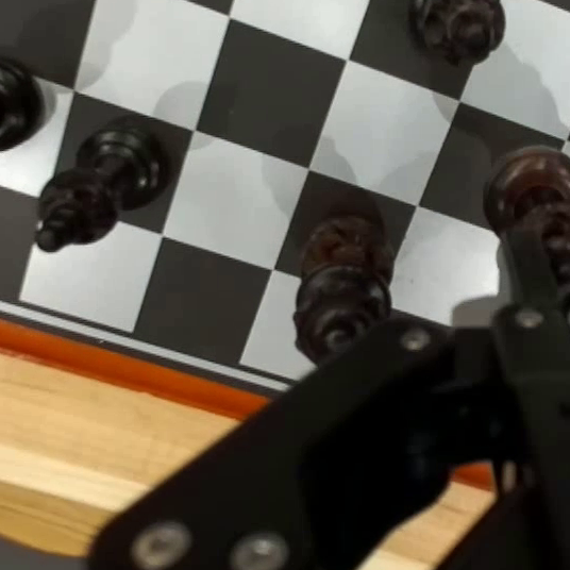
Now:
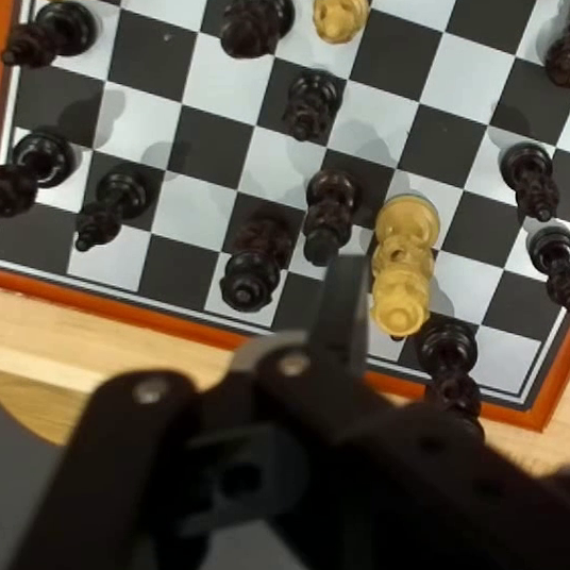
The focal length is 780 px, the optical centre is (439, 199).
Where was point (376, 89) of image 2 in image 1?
[550, 6]
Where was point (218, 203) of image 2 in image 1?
[276, 189]
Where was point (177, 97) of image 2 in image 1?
[221, 4]
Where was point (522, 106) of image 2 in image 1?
out of view
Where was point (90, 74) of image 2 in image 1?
out of view
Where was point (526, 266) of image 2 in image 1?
out of view
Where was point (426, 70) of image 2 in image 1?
out of view
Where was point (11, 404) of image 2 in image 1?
out of view
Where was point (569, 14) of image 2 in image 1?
out of view
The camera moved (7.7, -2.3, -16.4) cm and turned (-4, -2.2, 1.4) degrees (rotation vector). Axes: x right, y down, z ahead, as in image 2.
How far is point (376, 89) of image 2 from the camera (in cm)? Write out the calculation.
In image 1: (550, 6)
Lens distortion: small
With the camera's turn undone = (550, 6) rotated by (4, 2.2, -1.4) degrees = (578, -57)
Disparity in x = 578 - 376 = 202 px
Pixels from centre = 578 - 439 = 139 px
Depth = (focal length * move right - pixels from centre * move ahead) / disparity = (780 * 7.7 - 139 * (-16.4)) / 202 = (6006 - (-2279.6)) / 202 = 8285.6 / 202 = 41.0 cm
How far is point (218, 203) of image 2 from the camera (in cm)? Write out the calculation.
In image 1: (276, 189)
Lens distortion: small
With the camera's turn undone = (276, 189) rotated by (4, 2.2, -1.4) degrees = (306, 138)
Disparity in x = 306 - 218 = 88 px
Pixels from centre = 306 - 439 = -133 px
Depth = (focal length * move right - pixels from centre * move ahead) / disparity = (780 * 7.7 - (-133) * (-16.4)) / 88 = (6006 - 2181.2) / 88 = 3824.8 / 88 = 43.5 cm
